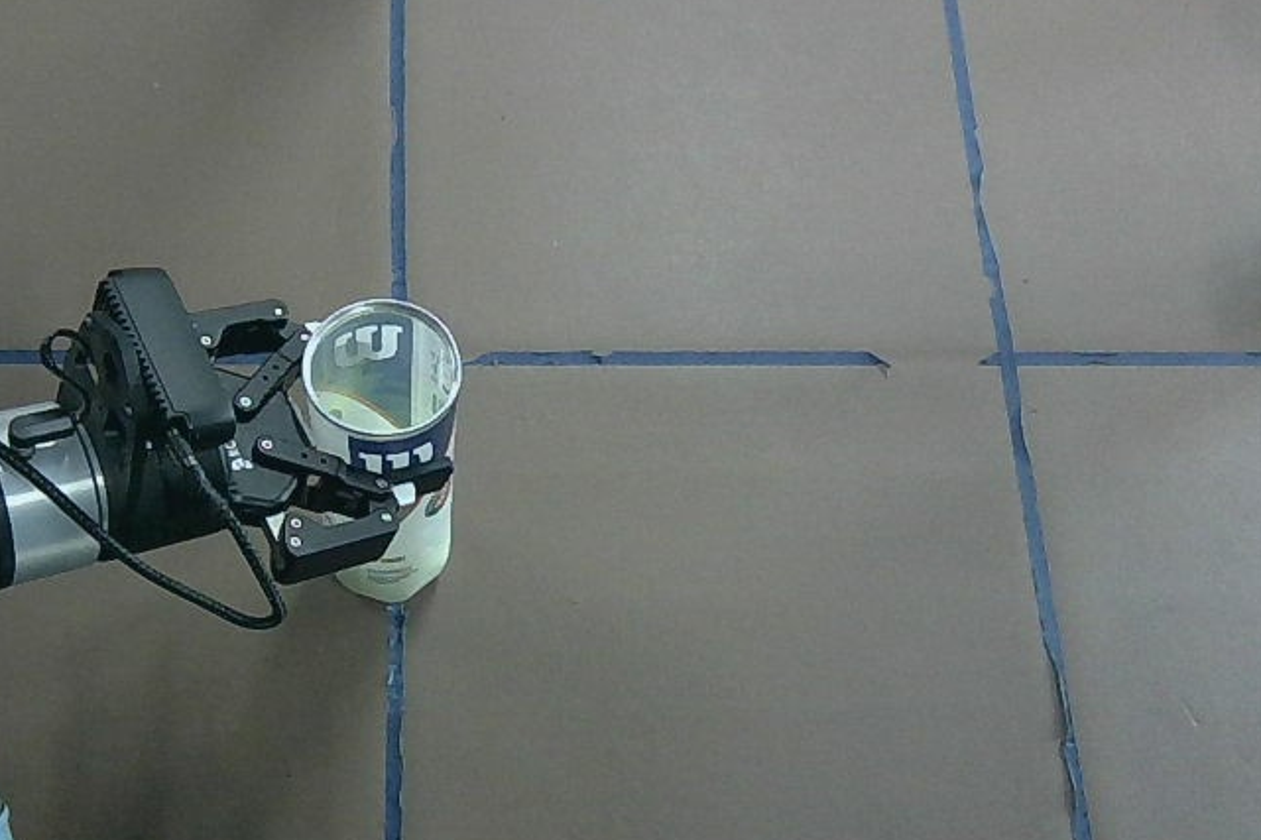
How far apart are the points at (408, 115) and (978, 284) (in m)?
0.406
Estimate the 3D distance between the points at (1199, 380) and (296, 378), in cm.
61.1
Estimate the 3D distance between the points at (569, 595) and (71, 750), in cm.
31.0
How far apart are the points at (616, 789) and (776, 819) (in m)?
0.093
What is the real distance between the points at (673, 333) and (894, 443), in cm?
15.8
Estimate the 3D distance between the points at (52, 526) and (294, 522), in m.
0.111
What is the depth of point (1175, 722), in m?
0.819
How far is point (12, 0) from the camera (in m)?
0.993
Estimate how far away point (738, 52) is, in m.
0.986
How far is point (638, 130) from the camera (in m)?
0.966
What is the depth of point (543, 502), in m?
0.862
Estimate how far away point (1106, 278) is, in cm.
92.4
